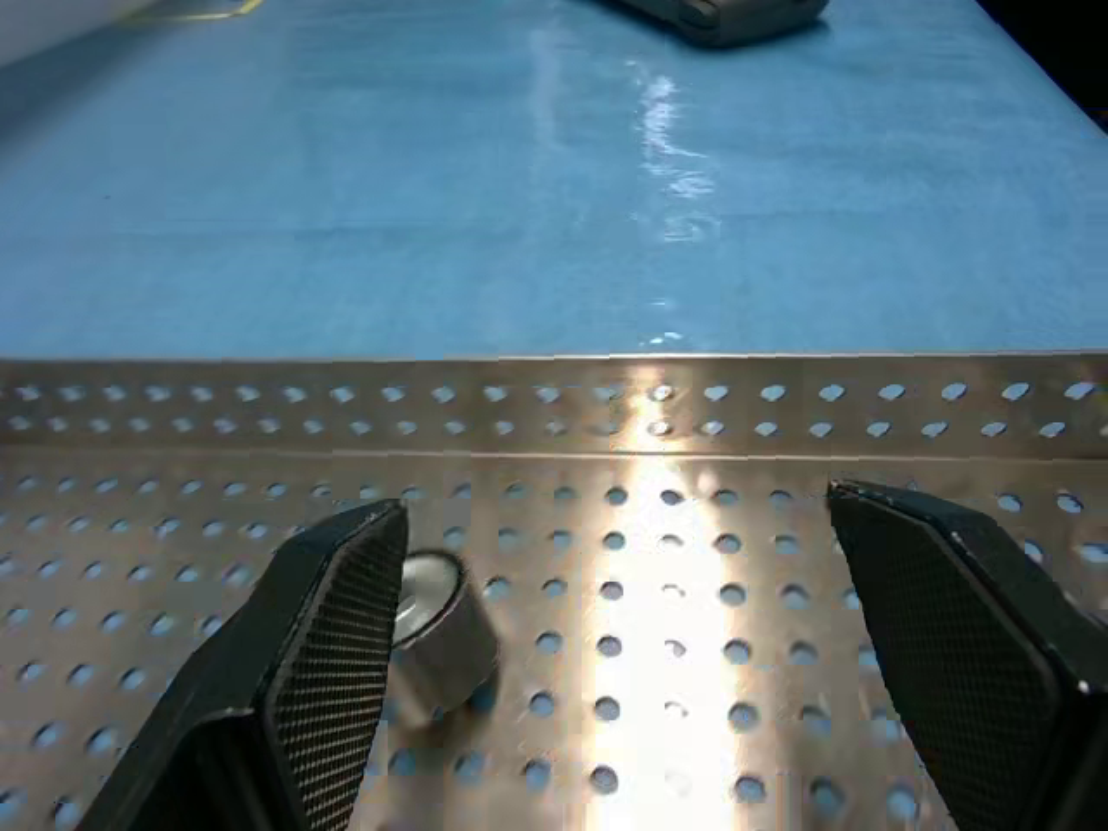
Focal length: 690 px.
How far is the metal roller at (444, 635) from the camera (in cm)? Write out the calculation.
True span ≈ 3.9 cm
Opposite edges: (444, 553), (444, 712)
Apparent span = 712 - 553 = 159 px
Depth = focal length * true span / apparent span = 690 * 3.9 / 159 = 16.9 cm
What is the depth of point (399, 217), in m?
0.339
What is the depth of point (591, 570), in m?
0.201
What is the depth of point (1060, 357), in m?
0.191
